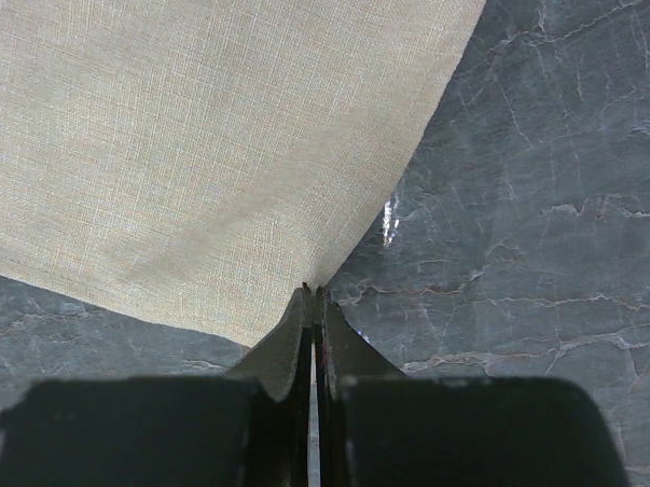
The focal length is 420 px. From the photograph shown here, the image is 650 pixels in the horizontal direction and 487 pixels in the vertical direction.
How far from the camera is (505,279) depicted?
0.177 m

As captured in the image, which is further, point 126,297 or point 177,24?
point 126,297

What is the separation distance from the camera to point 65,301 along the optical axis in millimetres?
186

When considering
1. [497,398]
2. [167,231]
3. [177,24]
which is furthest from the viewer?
[167,231]

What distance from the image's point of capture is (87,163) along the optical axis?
165mm

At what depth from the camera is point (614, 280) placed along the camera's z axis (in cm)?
17.6

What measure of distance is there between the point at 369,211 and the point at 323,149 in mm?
30

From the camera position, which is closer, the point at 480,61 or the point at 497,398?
the point at 497,398

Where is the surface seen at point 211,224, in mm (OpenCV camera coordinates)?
(-46, -8, 171)

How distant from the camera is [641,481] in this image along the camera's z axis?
206 millimetres

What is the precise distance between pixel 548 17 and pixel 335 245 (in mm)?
111

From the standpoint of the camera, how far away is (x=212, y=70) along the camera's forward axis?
153 millimetres

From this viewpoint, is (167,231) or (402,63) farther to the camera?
(167,231)

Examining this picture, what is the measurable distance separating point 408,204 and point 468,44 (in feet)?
0.203

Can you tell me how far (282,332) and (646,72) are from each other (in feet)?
0.524

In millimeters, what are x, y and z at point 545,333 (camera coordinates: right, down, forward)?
(97, 39, 184)

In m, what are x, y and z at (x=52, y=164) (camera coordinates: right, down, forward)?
(-0.109, -0.032, 0.166)

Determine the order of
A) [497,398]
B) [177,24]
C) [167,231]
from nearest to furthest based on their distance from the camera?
[497,398] < [177,24] < [167,231]

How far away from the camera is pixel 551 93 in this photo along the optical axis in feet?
0.509

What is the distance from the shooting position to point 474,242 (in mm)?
173

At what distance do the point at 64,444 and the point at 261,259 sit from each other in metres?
0.141

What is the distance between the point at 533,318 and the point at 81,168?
19.8cm

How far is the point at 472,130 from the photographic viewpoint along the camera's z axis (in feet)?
0.525
